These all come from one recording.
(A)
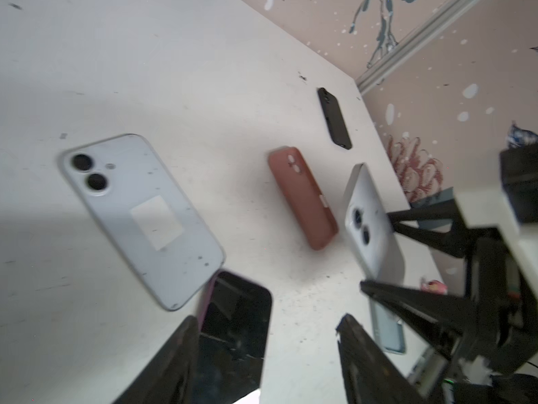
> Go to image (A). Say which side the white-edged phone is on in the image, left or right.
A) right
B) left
B) left
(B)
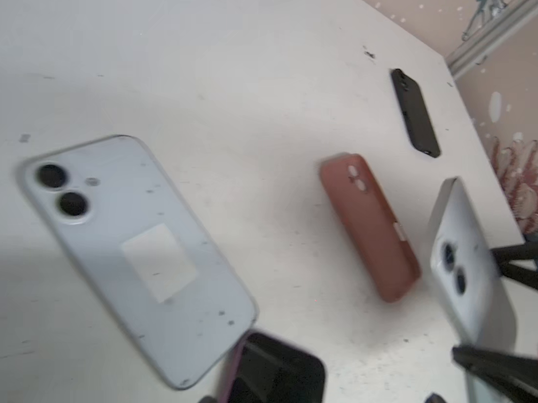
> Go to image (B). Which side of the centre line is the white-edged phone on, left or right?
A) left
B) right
A) left
